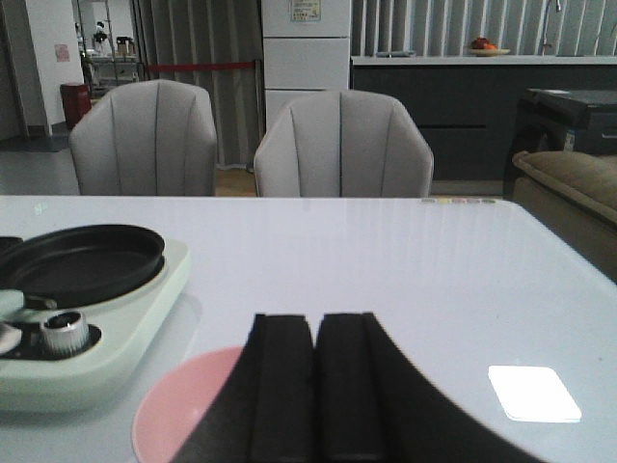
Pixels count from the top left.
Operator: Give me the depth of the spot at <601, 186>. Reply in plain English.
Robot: 129 cm.
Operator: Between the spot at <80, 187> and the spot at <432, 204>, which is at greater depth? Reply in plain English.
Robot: the spot at <80, 187>
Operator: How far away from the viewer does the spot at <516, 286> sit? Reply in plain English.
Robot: That's 62 cm.
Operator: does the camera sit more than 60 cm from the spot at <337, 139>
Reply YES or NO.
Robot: YES
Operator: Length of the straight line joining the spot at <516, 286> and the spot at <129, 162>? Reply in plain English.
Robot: roughly 132 cm
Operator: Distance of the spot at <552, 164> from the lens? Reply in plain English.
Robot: I'd say 153 cm.
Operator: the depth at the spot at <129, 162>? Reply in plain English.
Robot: It's 159 cm away.
